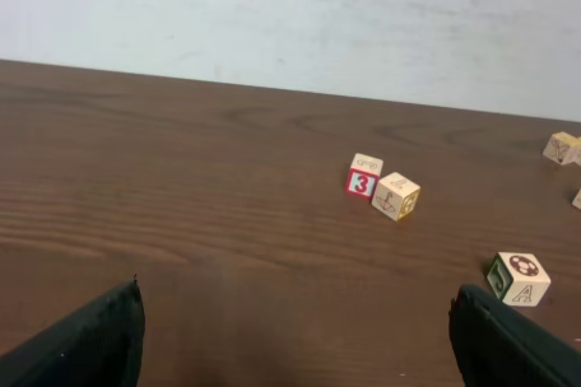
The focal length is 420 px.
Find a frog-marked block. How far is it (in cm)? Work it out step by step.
Pixel: (367, 166)
Edges: (357, 194), (369, 157)
Apparent size = sqrt((369 - 357)^2 + (194 - 157)^2) = 39 px
True size: about 3.9 cm
Distance from the camera = focal length * true size / apparent size = 420 * 3.9 / 39 = 42.0 cm
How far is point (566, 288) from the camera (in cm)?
34.3
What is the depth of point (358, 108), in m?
0.59
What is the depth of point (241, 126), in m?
0.50
